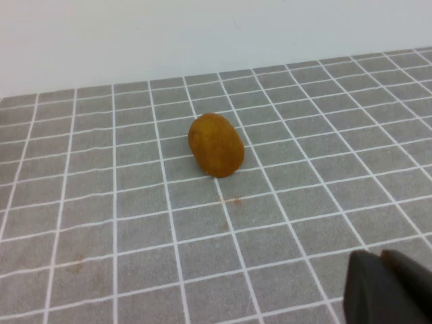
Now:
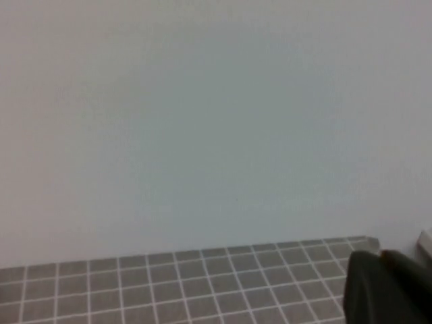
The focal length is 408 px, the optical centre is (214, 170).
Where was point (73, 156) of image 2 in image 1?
out of view
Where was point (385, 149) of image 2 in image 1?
out of view
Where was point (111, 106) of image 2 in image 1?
out of view
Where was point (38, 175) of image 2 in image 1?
out of view
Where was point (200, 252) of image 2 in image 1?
[285, 65]
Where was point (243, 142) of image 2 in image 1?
out of view
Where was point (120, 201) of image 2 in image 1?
out of view
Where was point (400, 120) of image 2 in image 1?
out of view
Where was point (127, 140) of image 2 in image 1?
out of view
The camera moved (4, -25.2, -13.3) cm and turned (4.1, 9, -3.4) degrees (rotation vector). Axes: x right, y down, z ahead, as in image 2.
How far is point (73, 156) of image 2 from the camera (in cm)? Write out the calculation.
In image 1: out of view, so can't triangulate
Depth: about 58.1 cm
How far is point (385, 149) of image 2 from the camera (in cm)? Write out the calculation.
In image 1: out of view, so can't triangulate
Depth: about 73.2 cm
